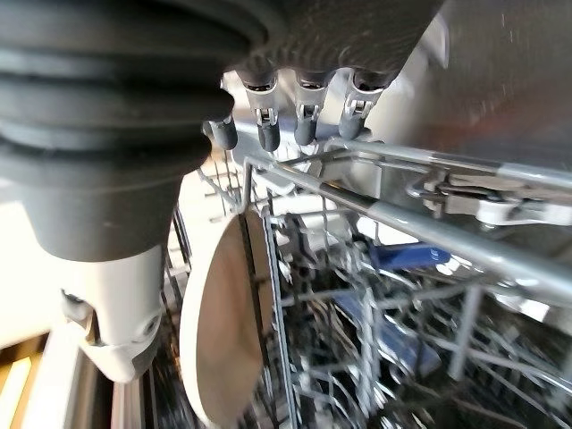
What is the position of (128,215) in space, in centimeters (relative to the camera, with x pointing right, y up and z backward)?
(-3.2, 0.3, -6.4)

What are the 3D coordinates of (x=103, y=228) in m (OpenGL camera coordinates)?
(-0.038, 0.000, -0.063)

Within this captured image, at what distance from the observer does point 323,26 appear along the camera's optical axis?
0.241 feet

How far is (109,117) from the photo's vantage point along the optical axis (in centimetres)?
4.9

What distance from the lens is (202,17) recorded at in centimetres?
4.9

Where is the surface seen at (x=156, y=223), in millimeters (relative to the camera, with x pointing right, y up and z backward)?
(-29, 1, -72)

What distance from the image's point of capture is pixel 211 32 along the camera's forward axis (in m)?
0.051

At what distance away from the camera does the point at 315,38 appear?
78 millimetres

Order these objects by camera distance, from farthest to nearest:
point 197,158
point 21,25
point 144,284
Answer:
point 144,284
point 197,158
point 21,25

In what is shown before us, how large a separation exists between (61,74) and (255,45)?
40mm

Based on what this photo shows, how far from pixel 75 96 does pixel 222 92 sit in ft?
0.099

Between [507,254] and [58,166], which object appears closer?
[58,166]

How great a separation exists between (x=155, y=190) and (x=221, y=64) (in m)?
0.030

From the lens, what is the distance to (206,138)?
0.070 meters

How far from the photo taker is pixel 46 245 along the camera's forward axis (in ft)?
0.216

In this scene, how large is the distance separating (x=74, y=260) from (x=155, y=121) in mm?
42

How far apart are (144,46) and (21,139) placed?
0.092 ft

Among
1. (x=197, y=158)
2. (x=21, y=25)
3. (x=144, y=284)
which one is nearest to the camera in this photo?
(x=21, y=25)

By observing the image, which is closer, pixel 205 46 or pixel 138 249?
pixel 205 46

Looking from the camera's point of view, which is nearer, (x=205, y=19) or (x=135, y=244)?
(x=205, y=19)

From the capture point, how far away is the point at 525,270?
0.277ft

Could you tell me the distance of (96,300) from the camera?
0.273 feet
